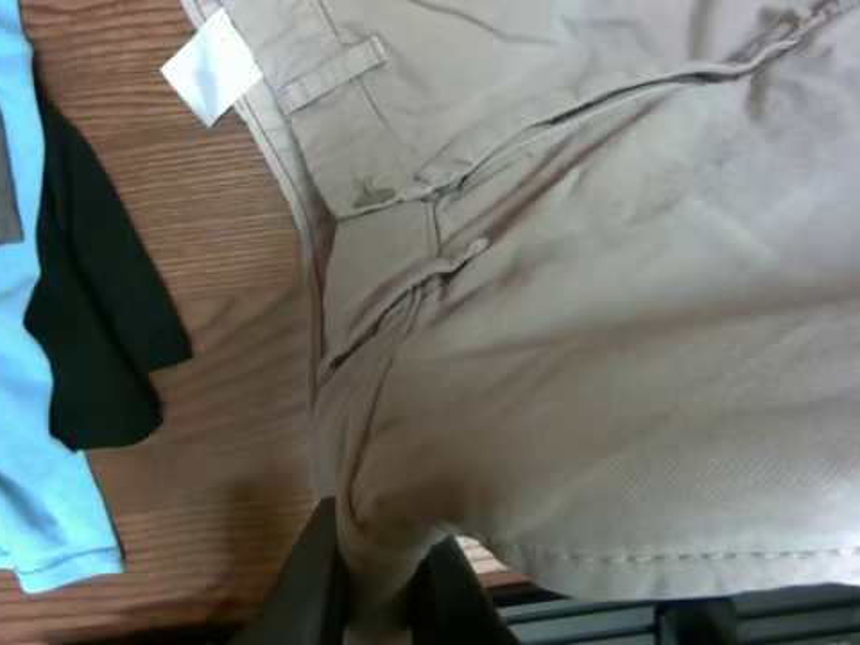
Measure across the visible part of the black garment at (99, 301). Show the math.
Actual size ~ 17.7 cm
Edges: (49, 102), (134, 441)
Size in the image = sqrt((134 - 49)**2 + (441 - 102)**2) = 349 px
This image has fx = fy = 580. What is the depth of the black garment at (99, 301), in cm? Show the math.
Depth = focal length * actual size / size in the image = 580 * 17.7 / 349 = 29.4 cm
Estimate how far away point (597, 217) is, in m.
0.239
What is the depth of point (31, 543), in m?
0.331
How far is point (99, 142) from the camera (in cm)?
29.2
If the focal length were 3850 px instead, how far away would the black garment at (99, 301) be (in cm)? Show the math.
Depth = focal length * actual size / size in the image = 3850 * 17.7 / 349 = 195.3 cm
